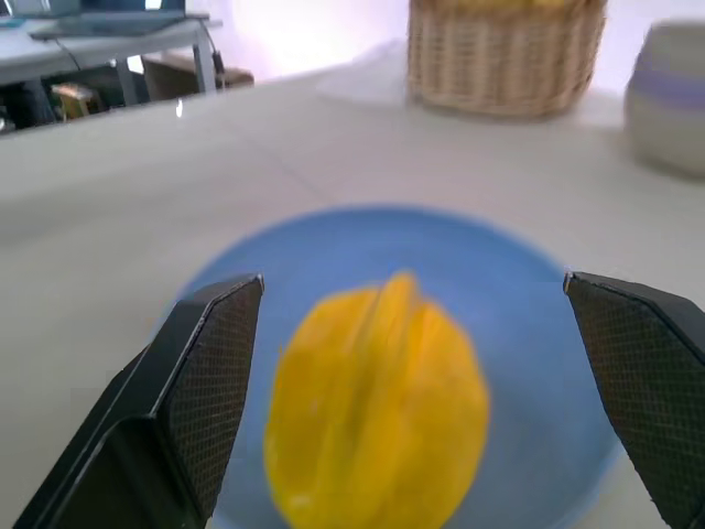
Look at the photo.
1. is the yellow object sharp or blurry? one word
Blurry
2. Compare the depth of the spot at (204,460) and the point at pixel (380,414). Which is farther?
the point at pixel (380,414)
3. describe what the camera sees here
Two black gripper fingers frame a yellow object on a blue plate, with a wicker basket and a pale container behind it on a light tabletop.
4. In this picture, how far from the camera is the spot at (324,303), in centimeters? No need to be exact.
~16cm
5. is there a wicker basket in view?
Yes, near the top.
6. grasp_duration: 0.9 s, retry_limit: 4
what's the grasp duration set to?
The grasp duration is 0.9 s.
